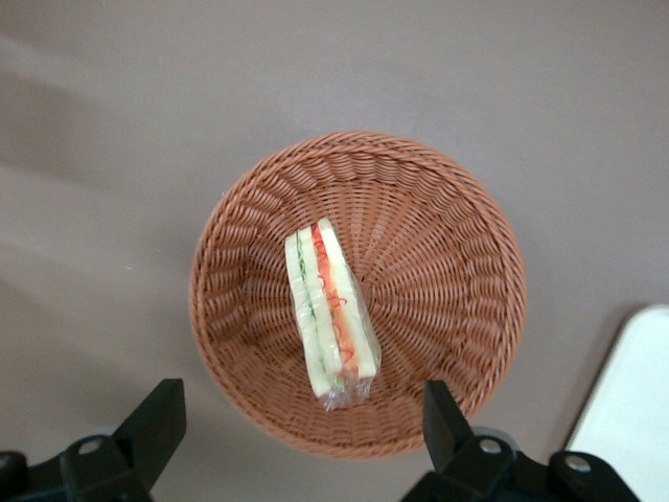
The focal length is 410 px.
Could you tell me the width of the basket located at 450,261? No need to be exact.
29 cm

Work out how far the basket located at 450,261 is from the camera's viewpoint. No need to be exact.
39 cm

